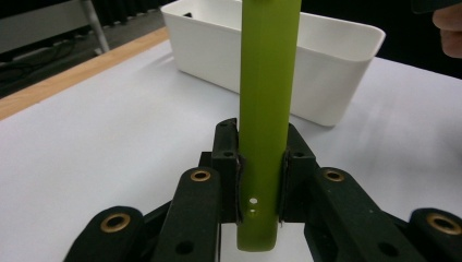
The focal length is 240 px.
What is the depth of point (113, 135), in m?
0.285
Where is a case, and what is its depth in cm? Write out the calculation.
Location: (267, 109)
Edges: (240, 124), (288, 126)
Apparent size = sqrt((288 - 240)^2 + (126 - 124)^2) = 48 px
True size ≈ 1.6 cm
Depth = focal length * true size / apparent size = 240 * 1.6 / 48 = 8.0 cm
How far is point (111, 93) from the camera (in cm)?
34.8
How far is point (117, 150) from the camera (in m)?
0.269
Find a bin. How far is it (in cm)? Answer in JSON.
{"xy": [321, 76], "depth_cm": 24.7}
